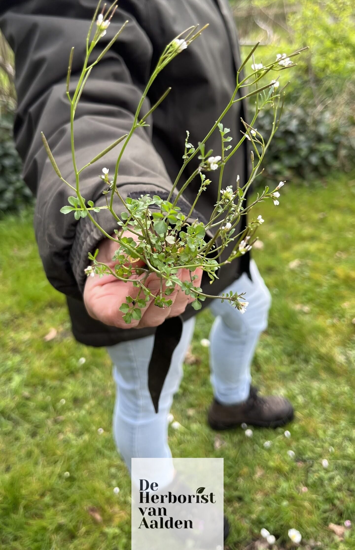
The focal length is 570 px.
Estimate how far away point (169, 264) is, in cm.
84.4
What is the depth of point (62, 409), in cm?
193.7
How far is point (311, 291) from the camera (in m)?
2.358
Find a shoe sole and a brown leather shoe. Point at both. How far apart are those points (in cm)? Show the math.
Shoe sole: pixel (254, 424), depth ≈ 181.4 cm
Brown leather shoe: pixel (251, 412), depth ≈ 178.7 cm
Offset across the image ≈ 4.5 cm
Depth offset = 181.4 - 178.7 = 2.7 cm
Distance = sqrt(offset across the image^2 + depth offset^2) = sqrt(4.5^2 + 2.7^2) = 5.2 cm
